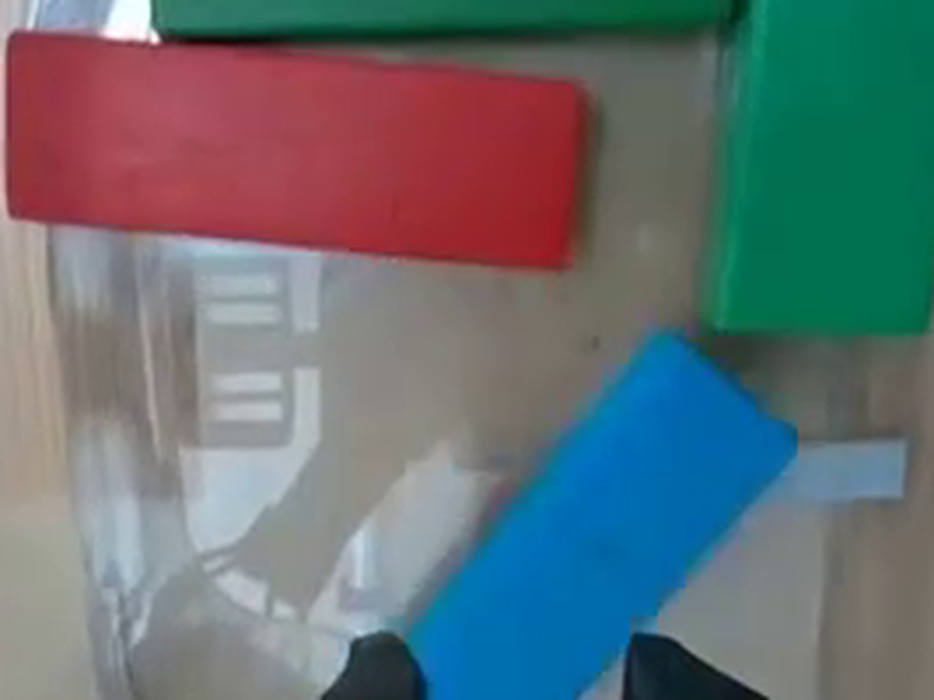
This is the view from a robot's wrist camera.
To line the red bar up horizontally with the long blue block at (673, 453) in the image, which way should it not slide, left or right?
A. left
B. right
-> A
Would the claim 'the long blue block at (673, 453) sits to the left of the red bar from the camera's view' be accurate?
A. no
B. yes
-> A
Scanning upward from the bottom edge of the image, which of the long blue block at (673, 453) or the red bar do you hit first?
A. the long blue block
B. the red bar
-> A
